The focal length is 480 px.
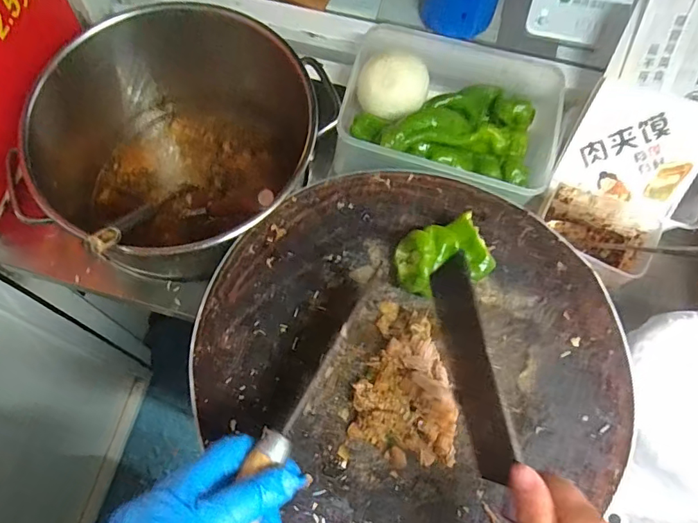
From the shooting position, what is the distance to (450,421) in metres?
0.400

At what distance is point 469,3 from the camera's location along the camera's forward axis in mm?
658

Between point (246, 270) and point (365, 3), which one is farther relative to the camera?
point (365, 3)

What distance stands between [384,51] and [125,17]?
32.5cm

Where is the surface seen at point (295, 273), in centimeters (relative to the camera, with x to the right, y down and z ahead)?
(-5.2, 1.2, 45.2)

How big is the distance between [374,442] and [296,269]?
0.169 m

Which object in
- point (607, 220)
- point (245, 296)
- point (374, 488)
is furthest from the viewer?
point (607, 220)

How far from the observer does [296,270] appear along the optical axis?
454mm

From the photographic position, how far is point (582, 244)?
22.87 inches

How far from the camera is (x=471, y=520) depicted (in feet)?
1.276

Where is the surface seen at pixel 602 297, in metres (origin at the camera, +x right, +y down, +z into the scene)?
(0.234, 0.036, 0.489)

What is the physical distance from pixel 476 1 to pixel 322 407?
0.547 meters

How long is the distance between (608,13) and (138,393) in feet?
4.142

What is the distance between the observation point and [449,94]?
634 millimetres

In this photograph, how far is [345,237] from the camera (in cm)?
47.6

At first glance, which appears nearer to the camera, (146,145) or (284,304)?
(284,304)

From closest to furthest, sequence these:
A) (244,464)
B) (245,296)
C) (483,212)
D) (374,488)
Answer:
(244,464) < (374,488) < (245,296) < (483,212)

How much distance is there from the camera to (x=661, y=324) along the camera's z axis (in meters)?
0.492

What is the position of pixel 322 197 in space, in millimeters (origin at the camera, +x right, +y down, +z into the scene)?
(-29, -63, 491)

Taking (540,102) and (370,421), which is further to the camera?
(540,102)

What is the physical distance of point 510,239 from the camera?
500 mm

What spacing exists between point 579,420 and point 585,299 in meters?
0.115

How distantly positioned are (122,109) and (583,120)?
59.1 centimetres
